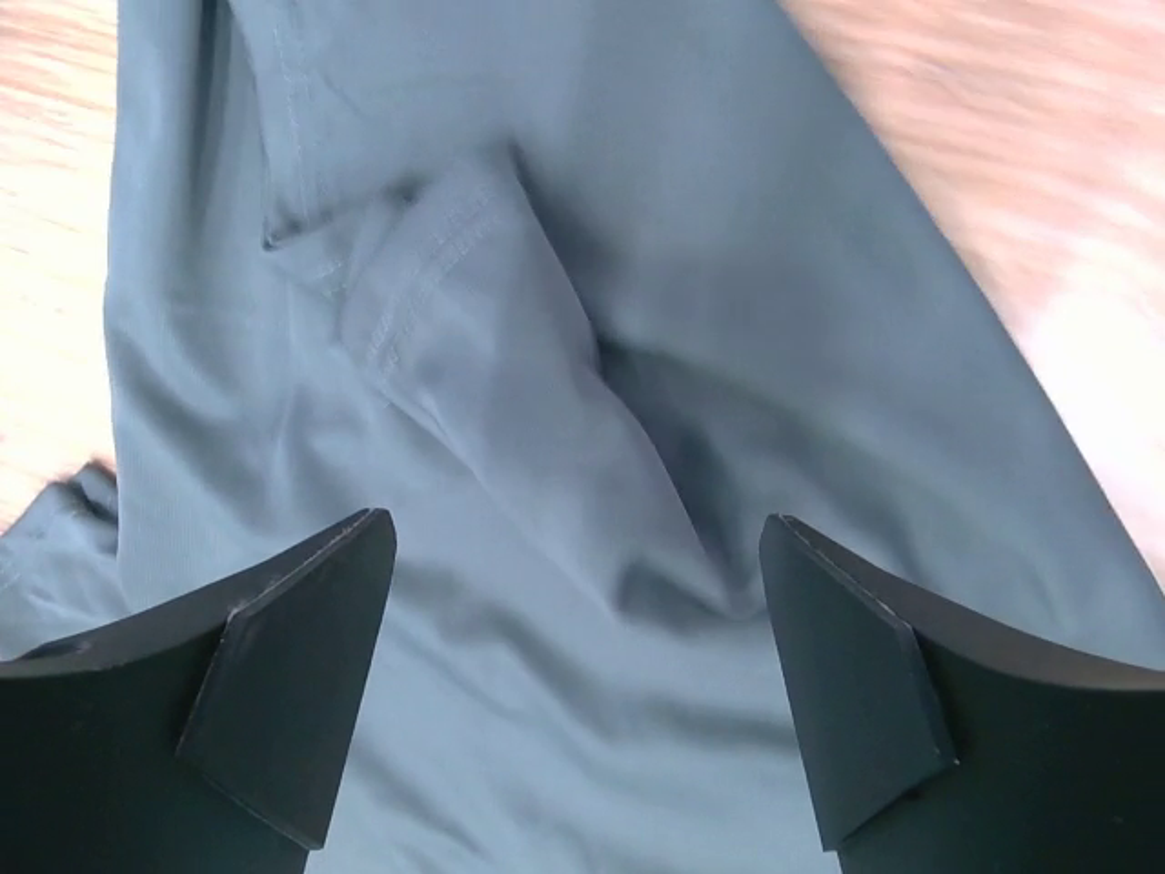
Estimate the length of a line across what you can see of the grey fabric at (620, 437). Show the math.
Physical size ≈ 32.5 cm
Opposite edges: (117, 437), (1067, 437)
Size in the image = 1067 − 117 = 950 px
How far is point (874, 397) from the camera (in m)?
0.19
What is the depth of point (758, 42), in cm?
17.7
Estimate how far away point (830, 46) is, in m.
0.17
